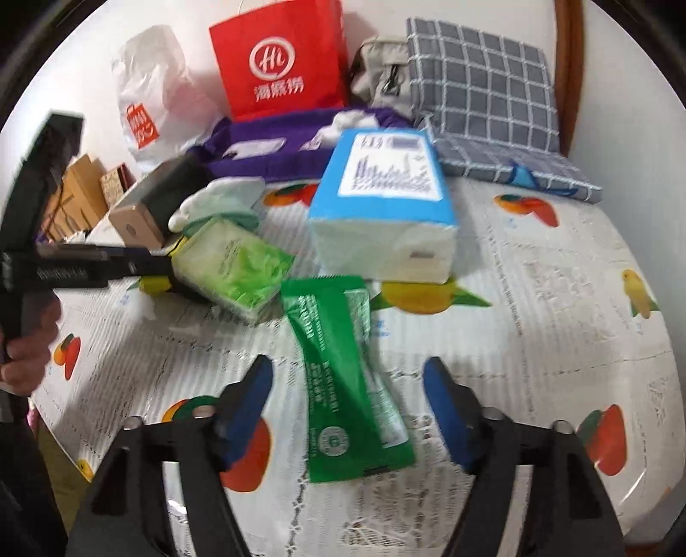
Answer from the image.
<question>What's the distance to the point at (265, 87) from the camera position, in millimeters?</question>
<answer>The depth is 359 mm.</answer>
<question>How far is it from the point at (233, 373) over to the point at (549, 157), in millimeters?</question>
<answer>Roughly 483 mm in a straight line.</answer>
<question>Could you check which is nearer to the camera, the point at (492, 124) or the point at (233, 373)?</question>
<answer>Pretty sure it's the point at (233, 373).</answer>
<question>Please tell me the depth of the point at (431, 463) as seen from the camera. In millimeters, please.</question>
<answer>Close to 109 mm.</answer>
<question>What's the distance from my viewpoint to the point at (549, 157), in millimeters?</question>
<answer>It's roughly 281 mm from the lens.</answer>
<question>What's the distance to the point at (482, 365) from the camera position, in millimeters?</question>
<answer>The depth is 139 mm.</answer>
